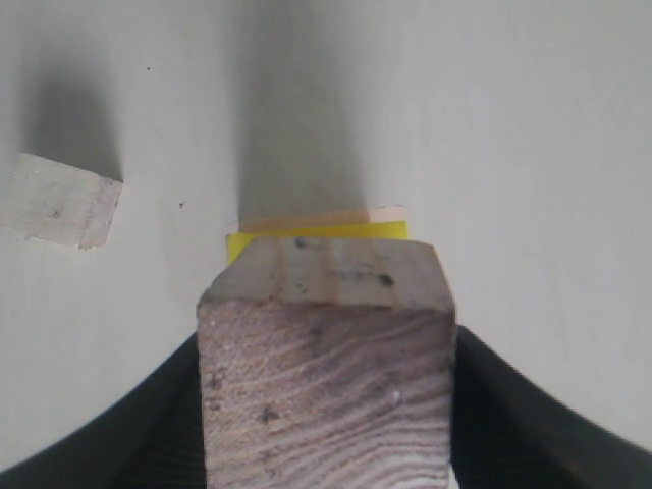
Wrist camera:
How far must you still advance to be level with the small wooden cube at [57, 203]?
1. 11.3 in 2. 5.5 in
2
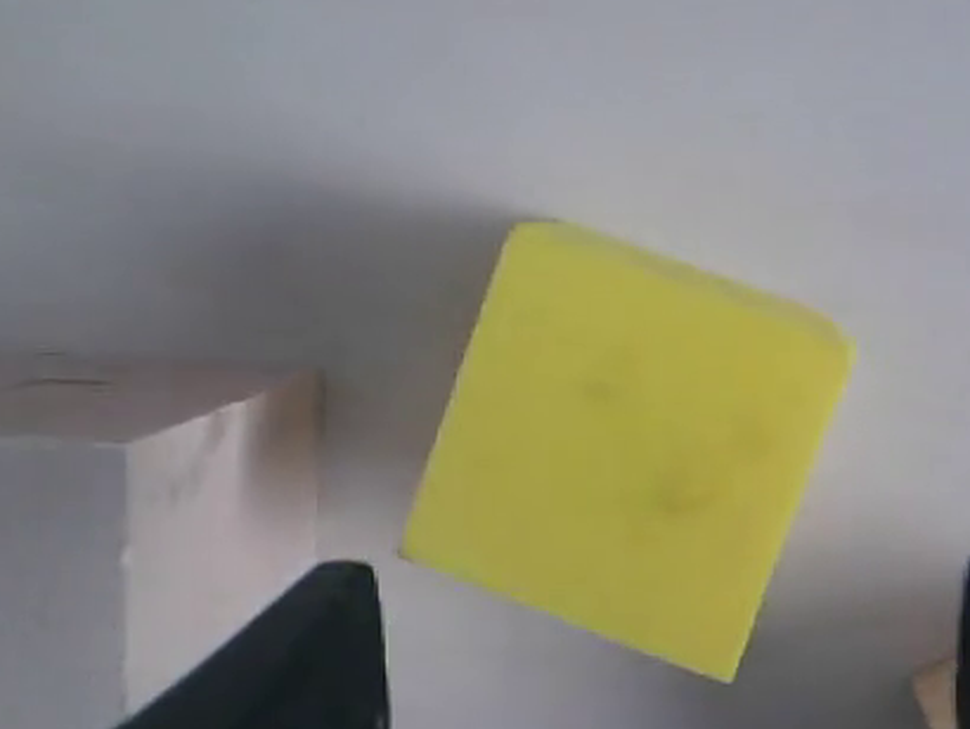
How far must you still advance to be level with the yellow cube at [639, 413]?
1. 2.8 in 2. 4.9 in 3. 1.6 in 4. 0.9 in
1
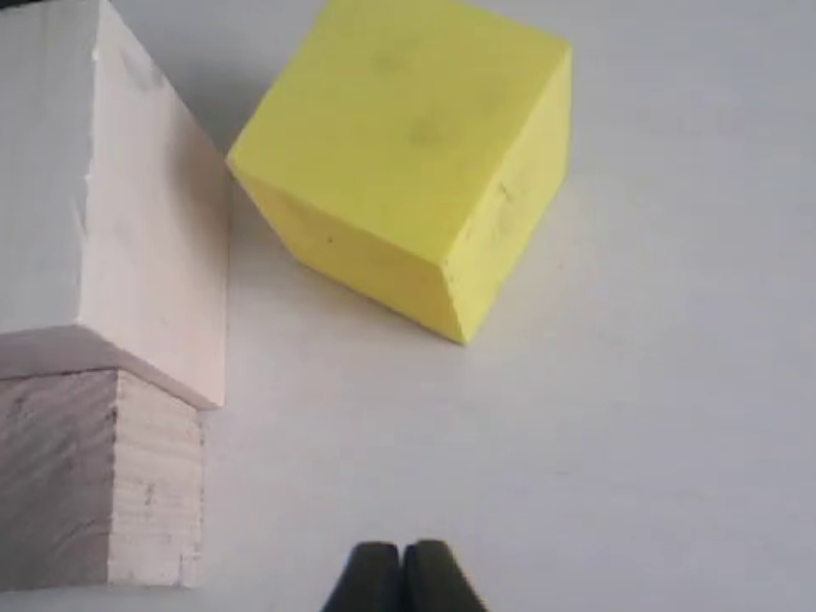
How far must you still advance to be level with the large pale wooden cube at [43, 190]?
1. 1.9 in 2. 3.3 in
2
